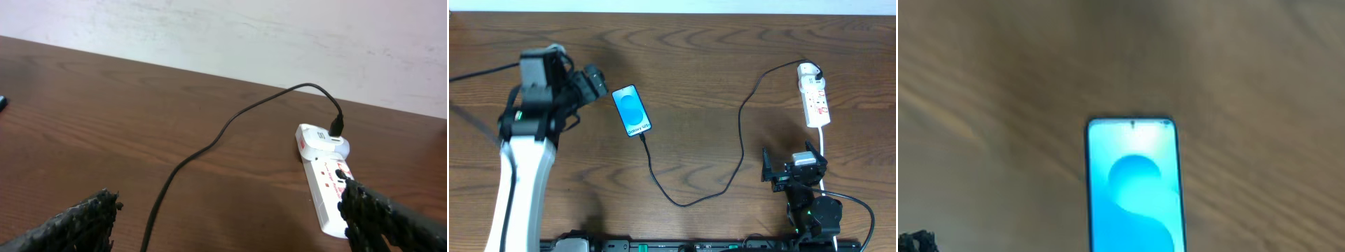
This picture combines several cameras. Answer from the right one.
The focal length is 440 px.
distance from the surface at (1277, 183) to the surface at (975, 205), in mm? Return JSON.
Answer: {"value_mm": 253}
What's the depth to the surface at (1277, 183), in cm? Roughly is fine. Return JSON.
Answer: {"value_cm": 39}
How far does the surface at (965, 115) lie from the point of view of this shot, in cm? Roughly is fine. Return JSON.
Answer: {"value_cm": 32}
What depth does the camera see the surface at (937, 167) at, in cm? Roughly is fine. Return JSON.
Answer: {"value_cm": 31}
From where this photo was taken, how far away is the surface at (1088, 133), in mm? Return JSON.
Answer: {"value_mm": 337}
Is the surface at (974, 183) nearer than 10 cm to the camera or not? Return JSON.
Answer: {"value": false}
